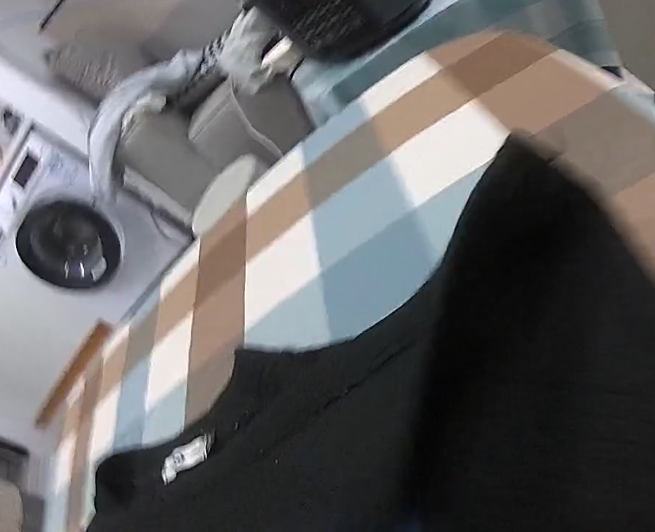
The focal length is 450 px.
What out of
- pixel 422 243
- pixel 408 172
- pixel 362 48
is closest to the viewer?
pixel 422 243

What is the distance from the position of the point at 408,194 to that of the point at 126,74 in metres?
1.767

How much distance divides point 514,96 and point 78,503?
0.522 metres

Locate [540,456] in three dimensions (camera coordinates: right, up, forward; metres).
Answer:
(0.068, -0.058, 0.121)

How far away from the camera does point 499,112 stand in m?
0.240

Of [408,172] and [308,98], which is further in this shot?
[308,98]

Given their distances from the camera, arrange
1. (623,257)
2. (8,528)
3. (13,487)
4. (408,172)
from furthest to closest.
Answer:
(13,487) > (8,528) > (408,172) > (623,257)

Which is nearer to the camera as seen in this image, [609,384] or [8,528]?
[609,384]

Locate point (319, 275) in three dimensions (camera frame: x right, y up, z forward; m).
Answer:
(-0.005, -0.006, 0.266)

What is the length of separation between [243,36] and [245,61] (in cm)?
8.3

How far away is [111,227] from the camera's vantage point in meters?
1.676

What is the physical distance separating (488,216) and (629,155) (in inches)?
3.26

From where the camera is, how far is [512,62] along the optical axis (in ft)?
0.865

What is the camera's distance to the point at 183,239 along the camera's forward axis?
6.132 feet

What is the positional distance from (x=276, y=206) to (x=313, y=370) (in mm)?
185

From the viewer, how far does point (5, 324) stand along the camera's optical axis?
1.948 meters

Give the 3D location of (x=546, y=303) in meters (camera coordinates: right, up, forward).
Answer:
(0.079, -0.011, 0.148)

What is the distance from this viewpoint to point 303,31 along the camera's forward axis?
2.291 ft

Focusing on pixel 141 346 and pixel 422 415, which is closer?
pixel 422 415

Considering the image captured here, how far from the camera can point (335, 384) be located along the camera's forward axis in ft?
0.621

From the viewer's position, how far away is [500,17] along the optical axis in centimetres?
67.4

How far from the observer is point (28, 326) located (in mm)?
1999

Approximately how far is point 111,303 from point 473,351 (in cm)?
215.4
